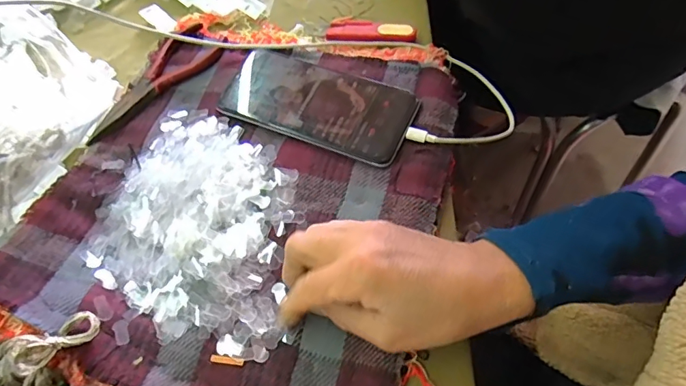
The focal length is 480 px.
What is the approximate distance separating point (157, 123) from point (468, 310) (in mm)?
301

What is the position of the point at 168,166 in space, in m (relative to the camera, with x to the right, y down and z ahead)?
(-0.136, -0.021, 0.376)

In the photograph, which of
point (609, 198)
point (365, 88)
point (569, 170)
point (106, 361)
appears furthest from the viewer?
point (569, 170)

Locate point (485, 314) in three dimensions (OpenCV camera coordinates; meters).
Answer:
(0.080, 0.068, 0.271)

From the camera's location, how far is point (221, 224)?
1.157ft

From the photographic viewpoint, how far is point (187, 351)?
310 millimetres

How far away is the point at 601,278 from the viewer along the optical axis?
0.29 meters

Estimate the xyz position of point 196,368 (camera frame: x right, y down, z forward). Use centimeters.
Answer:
(-9.3, 11.2, 30.6)

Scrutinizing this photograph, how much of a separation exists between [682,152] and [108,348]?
4.438 ft

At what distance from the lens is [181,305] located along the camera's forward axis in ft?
1.07

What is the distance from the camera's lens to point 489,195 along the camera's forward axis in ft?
3.91

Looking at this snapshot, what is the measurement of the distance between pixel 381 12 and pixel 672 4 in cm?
37.7

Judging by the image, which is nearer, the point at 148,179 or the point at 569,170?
the point at 148,179

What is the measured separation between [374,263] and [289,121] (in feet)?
0.58

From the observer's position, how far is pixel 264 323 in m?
0.32

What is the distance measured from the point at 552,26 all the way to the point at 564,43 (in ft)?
0.09

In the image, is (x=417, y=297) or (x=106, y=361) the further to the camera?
(x=106, y=361)

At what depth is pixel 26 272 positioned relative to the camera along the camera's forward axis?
0.33 metres

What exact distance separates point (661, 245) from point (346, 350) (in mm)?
208

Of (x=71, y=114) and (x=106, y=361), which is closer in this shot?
(x=106, y=361)

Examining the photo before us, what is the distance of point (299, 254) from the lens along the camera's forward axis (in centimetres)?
29.3

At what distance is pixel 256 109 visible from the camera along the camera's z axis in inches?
15.99

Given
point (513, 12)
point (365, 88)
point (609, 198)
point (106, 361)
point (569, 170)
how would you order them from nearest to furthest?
point (106, 361) < point (609, 198) < point (365, 88) < point (513, 12) < point (569, 170)
